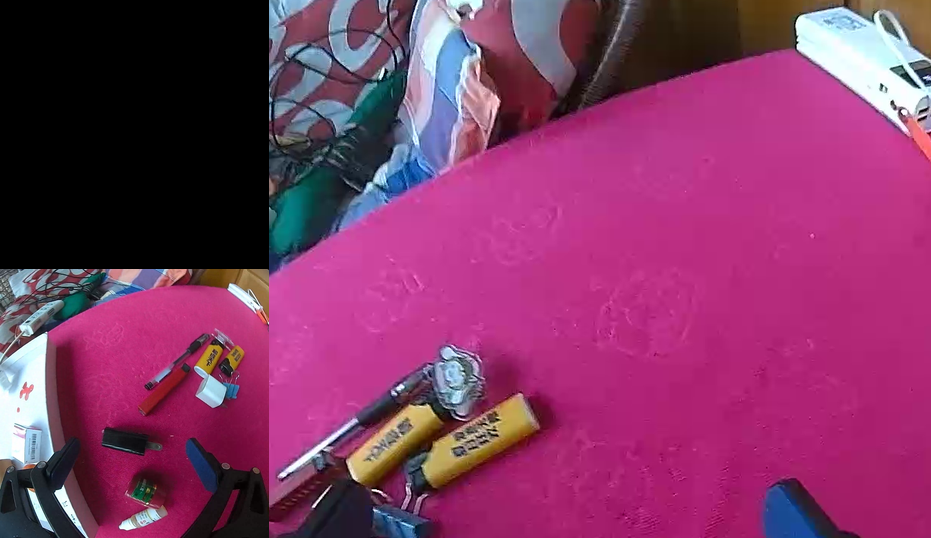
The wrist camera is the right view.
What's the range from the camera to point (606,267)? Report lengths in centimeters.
28 centimetres
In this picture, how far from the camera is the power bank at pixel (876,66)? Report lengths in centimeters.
29 centimetres
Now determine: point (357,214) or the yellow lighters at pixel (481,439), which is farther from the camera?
point (357,214)
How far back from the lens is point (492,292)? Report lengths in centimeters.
29 centimetres
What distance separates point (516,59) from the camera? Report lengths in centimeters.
33 centimetres
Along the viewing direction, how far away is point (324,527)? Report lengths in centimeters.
7 centimetres
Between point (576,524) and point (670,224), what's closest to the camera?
point (576,524)
